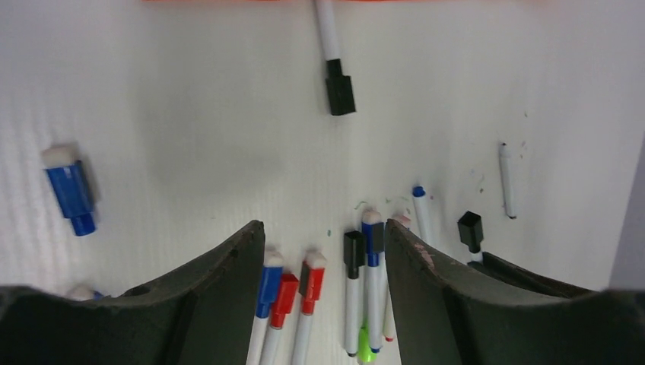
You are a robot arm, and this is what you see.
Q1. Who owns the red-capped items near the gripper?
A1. The photo does not show who owns them, so this cannot be determined.

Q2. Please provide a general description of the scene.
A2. Several white-barrelled markers with blue, red and black caps lie on a pale surface, many of them gathered near the dark gripper fingers at the bottom. A separate blue piece with a whitish end rests on the left, and the edge of a reddish-orange object is visible at the top.

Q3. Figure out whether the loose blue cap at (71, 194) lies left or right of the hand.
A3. left

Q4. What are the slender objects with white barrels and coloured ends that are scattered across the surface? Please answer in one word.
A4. Markers

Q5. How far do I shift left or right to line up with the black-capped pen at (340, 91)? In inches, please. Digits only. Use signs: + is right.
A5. +0.4

